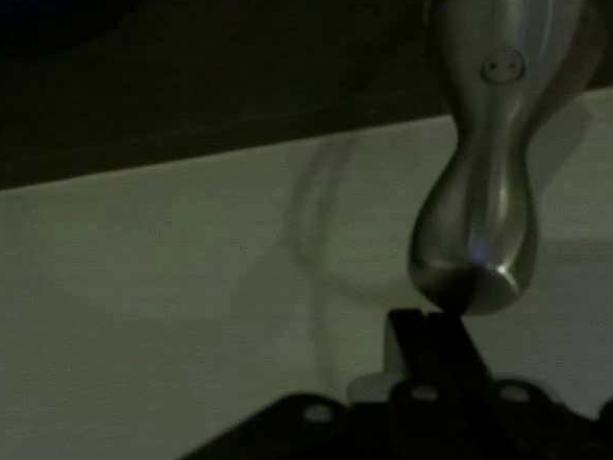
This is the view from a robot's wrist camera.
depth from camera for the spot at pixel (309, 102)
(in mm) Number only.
346
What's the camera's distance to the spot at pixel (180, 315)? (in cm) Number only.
32.8
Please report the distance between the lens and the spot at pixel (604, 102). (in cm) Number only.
32.6
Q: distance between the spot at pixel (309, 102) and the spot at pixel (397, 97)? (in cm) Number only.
3.9
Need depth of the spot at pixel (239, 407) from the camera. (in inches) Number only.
11.9
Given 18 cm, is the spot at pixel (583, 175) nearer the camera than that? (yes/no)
No.
